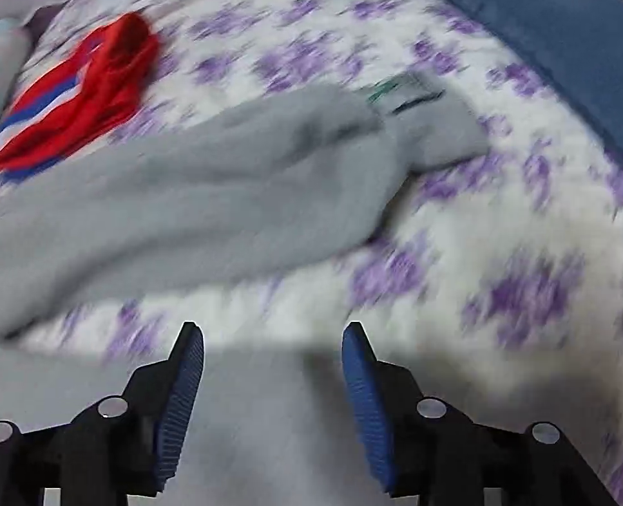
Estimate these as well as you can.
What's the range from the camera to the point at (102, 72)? 31.2 cm
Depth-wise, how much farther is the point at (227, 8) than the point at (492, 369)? 22.3 cm
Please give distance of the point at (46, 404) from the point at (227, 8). 42.0 cm
